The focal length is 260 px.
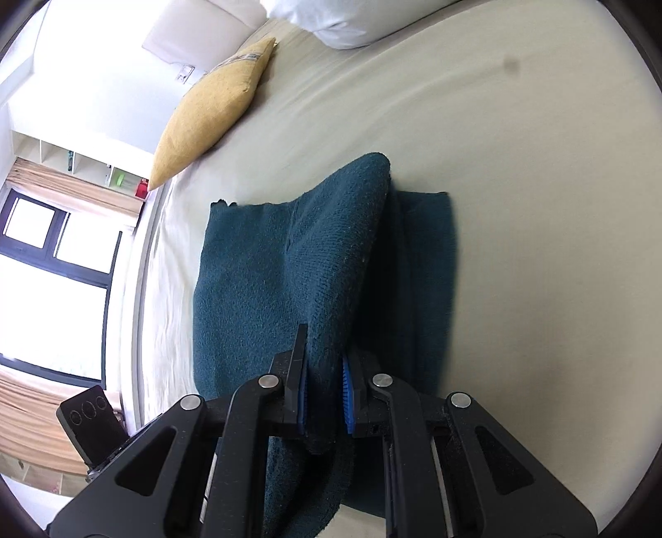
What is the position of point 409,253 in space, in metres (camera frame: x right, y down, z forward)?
(0.049, -0.007, 0.139)

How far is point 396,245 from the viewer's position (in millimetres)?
139

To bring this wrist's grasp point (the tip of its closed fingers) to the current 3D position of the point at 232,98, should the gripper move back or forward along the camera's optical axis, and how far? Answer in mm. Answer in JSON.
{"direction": "forward", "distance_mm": 271}

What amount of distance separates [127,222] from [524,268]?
2.81 metres

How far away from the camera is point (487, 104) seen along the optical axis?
0.387 ft

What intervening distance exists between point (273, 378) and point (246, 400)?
14 mm

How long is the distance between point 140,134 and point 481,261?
234.2cm

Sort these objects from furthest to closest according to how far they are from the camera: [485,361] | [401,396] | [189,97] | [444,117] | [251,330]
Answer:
[189,97] → [251,330] → [444,117] → [485,361] → [401,396]

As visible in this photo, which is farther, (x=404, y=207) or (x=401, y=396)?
(x=404, y=207)

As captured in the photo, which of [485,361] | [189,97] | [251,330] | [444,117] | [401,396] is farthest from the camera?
[189,97]

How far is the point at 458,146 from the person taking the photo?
12.9 centimetres

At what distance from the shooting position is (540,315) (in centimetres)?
8.3

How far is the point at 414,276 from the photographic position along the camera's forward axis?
0.13 meters

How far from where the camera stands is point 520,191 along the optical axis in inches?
3.92

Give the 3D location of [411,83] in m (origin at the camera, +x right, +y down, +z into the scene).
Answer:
(0.074, -0.154, 0.166)

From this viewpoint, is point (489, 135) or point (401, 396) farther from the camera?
point (489, 135)

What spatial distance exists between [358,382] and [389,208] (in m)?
0.10

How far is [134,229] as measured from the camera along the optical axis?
6.781 feet

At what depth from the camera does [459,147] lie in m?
0.13

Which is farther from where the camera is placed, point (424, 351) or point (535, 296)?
point (424, 351)

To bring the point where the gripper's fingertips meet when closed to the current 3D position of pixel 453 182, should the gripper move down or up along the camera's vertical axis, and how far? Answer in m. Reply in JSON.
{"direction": "up", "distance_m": 0.085}

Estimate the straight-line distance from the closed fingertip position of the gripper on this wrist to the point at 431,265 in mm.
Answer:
68

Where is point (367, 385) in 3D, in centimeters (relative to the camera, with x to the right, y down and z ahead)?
(1.4, 3.9, 7.6)

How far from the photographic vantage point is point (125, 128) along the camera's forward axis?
53.54 inches

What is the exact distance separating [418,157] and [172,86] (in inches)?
85.31

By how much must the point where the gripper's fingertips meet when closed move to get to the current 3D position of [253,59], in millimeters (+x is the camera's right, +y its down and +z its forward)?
(-161, -507, 296)

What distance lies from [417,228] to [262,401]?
0.12 meters
